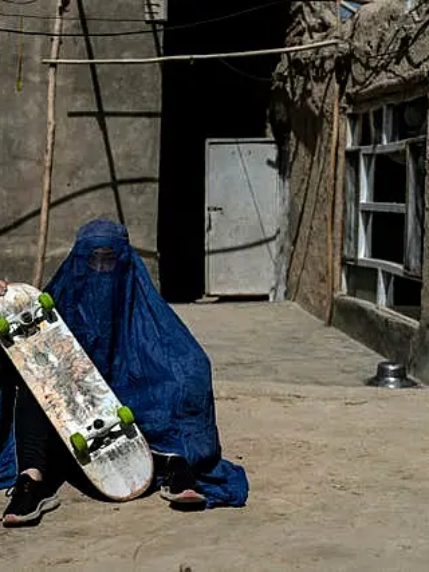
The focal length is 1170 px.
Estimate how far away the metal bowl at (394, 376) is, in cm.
828.1
